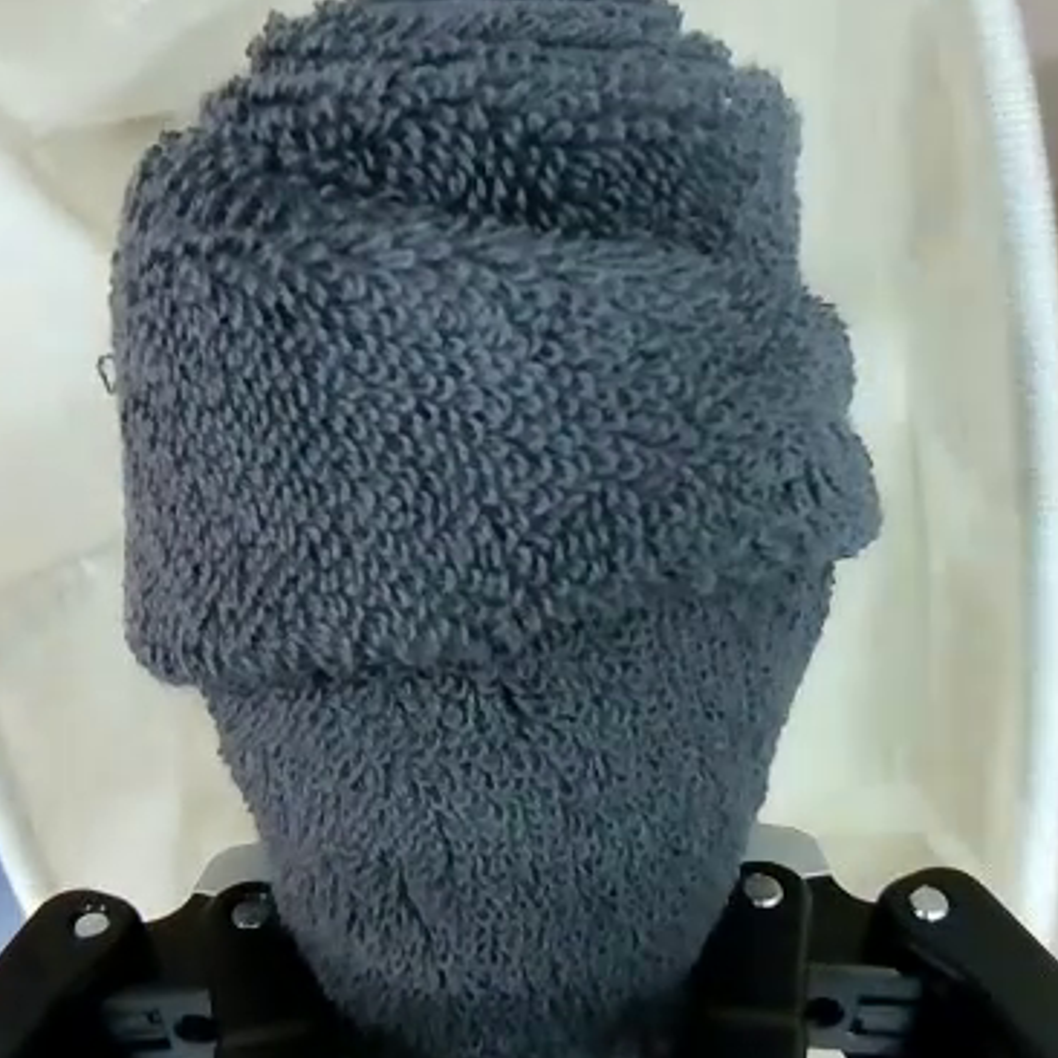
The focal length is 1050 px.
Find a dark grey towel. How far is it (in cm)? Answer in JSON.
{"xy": [492, 437], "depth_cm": 7.5}
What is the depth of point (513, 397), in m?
0.074
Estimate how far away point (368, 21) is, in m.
0.077
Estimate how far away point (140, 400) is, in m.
0.080
